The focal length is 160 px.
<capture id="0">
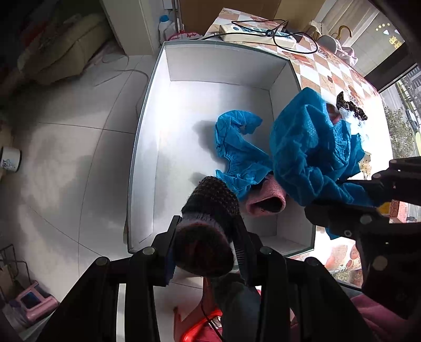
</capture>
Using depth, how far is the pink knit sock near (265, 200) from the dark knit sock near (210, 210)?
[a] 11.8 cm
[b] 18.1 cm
[a]
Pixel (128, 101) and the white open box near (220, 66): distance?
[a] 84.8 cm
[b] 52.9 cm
[a]
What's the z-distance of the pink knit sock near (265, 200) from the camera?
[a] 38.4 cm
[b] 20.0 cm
[b]
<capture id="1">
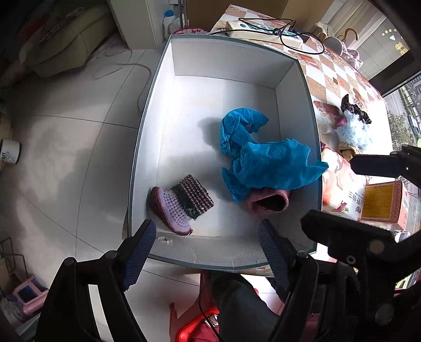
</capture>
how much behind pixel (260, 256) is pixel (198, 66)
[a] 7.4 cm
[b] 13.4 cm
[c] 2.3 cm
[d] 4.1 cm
[a]
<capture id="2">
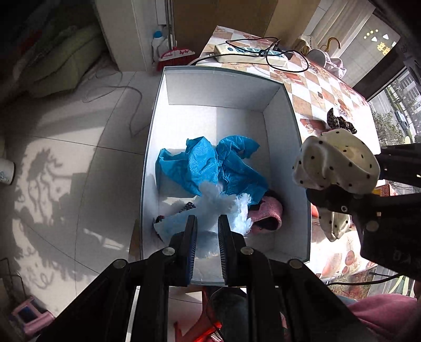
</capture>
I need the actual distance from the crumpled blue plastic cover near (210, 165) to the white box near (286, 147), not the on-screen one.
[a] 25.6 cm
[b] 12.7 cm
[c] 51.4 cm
[b]
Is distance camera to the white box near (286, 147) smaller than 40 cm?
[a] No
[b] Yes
[b]
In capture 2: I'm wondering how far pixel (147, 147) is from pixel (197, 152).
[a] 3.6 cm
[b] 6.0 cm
[b]
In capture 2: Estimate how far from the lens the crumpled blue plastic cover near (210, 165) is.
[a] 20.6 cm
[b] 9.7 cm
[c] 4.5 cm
[a]
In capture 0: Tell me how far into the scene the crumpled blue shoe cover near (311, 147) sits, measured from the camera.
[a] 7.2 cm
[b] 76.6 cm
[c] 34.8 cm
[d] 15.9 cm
[a]
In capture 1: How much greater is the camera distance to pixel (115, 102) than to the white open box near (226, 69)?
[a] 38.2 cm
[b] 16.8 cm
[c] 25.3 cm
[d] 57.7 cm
[d]
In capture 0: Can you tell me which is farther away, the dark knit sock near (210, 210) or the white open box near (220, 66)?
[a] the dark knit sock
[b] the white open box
[b]
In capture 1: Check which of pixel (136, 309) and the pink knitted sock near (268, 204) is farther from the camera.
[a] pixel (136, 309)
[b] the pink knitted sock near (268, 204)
[a]
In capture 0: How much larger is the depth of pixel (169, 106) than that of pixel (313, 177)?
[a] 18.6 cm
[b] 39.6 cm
[a]
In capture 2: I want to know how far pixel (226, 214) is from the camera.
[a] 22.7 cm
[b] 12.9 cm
[b]
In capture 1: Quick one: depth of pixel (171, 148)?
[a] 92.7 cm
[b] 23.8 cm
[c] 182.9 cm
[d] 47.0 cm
[b]
